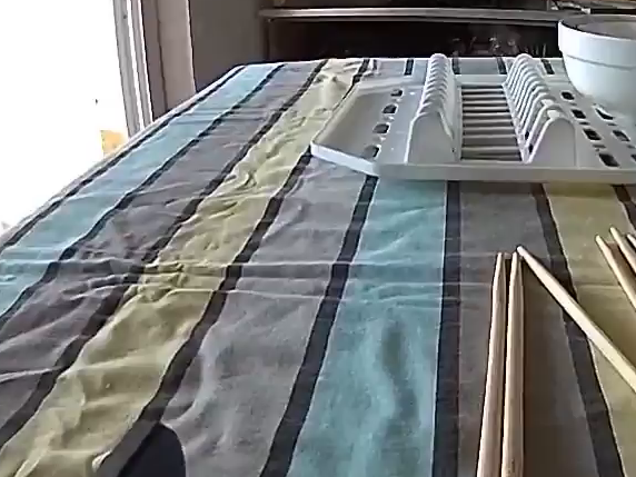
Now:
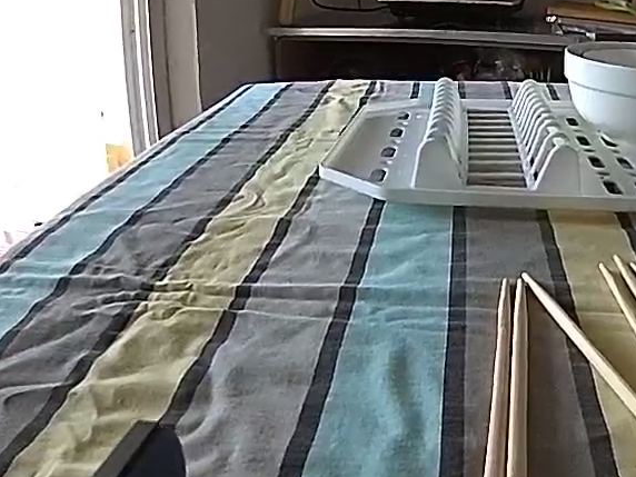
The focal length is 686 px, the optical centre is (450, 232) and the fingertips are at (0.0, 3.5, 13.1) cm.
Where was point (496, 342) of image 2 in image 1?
[491, 318]
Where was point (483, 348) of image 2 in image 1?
[478, 324]
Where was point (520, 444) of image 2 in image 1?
[516, 421]
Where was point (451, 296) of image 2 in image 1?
[446, 271]
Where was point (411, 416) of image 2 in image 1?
[405, 394]
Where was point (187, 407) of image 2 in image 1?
[176, 390]
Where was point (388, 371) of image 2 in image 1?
[381, 349]
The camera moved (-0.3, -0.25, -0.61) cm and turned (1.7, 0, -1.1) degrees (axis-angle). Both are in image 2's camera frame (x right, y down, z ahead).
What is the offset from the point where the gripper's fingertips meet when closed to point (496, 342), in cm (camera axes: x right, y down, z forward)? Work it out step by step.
Same point in image 1: (491, 318)
Lens distortion: small
Without the rotation = (491, 318) rotated by (-1.7, 0, 1.1) degrees = (489, 340)
Parallax in x = 489 - 496 = -7 px, too small to triangulate
Estimated depth ≈ 28.3 cm
Right of the camera = (x - centre x) · depth / focal length = (496 - 450) · 28.3 / 686 = 1.9 cm
Down from the camera = (y - centre y) · depth / focal length = (342 - 232) · 28.3 / 686 = 4.5 cm
Offset = (right, down, depth) - fingertips = (1.9, 4.5, 28.3) - (0.0, 3.5, 13.1) = (1.9, 1.0, 15.2) cm
Between the fingers? no
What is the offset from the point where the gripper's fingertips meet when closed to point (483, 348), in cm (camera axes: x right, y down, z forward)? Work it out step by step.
Same point in image 1: (478, 324)
Lens distortion: small
Without the rotation = (478, 324) rotated by (-1.7, 0, 1.1) degrees = (476, 345)
Parallax in x = 476 - 483 = -7 px, too small to triangulate
Estimated depth ≈ 27.9 cm
Right of the camera = (x - centre x) · depth / focal length = (483 - 450) · 27.9 / 686 = 1.3 cm
Down from the camera = (y - centre y) · depth / focal length = (348 - 232) · 27.9 / 686 = 4.7 cm
Offset = (right, down, depth) - fingertips = (1.3, 4.7, 27.9) - (0.0, 3.5, 13.1) = (1.3, 1.2, 14.8) cm
Between the fingers? no
